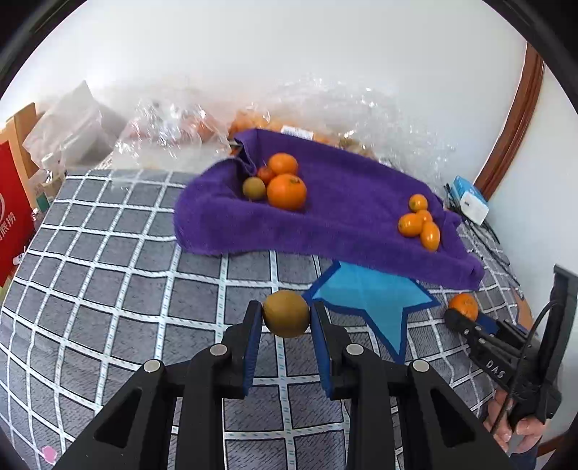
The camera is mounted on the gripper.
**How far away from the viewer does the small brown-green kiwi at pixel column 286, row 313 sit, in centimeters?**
Roughly 10.9 cm

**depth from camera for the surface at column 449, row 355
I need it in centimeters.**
Roughly 16.3 cm

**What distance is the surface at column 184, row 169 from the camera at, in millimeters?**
Roughly 245 mm

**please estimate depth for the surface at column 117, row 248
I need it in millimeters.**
Roughly 162 mm

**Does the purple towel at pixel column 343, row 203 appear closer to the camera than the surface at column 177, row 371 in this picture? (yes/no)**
No

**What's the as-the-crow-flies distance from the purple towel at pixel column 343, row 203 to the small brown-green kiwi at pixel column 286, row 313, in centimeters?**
Roughly 20.7 cm

